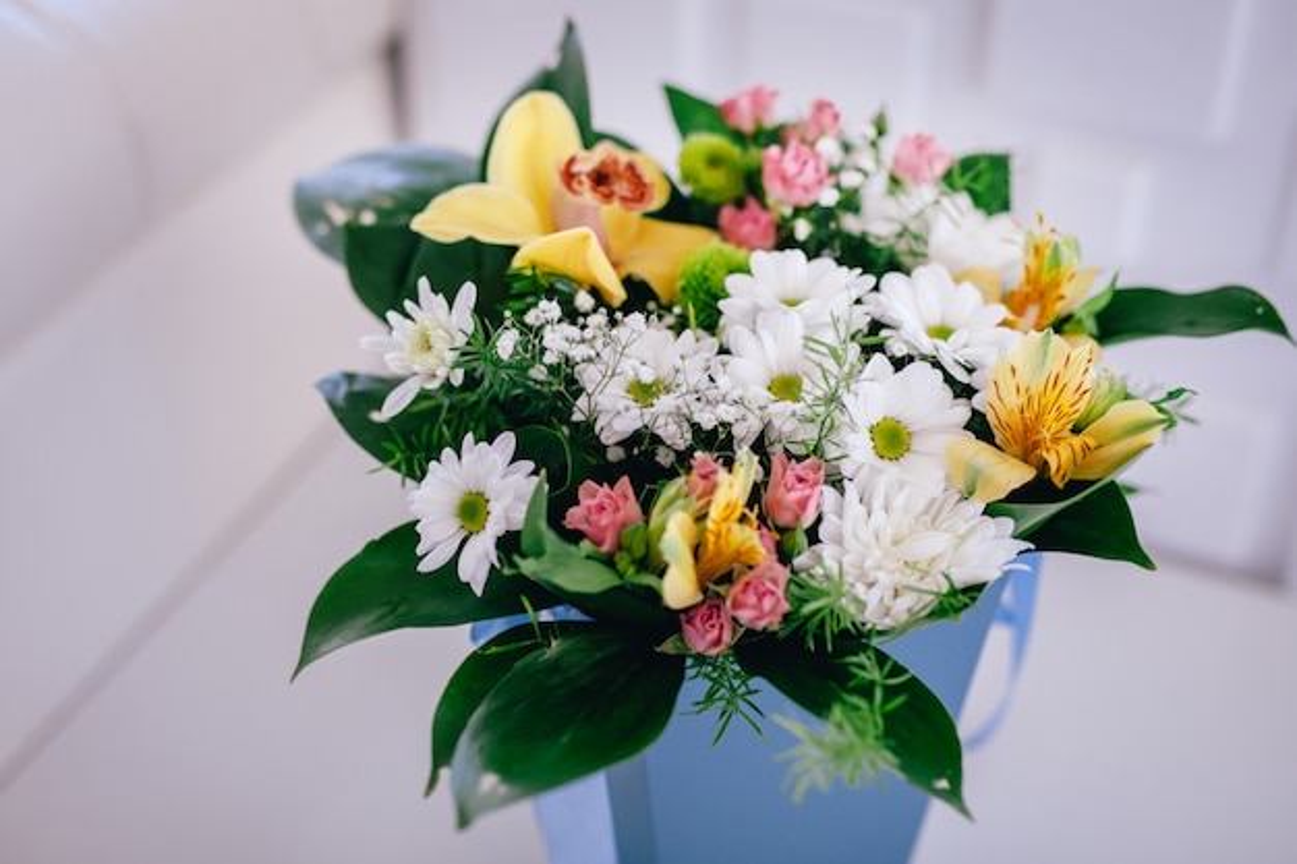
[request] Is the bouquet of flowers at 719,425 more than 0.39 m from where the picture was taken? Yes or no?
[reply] yes
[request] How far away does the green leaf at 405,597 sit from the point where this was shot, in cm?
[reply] 83.3
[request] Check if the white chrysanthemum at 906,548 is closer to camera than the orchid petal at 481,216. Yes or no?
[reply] yes
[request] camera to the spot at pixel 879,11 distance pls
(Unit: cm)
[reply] 119.7
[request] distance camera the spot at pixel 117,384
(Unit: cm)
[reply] 116.1
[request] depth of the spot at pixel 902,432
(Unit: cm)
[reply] 80.7
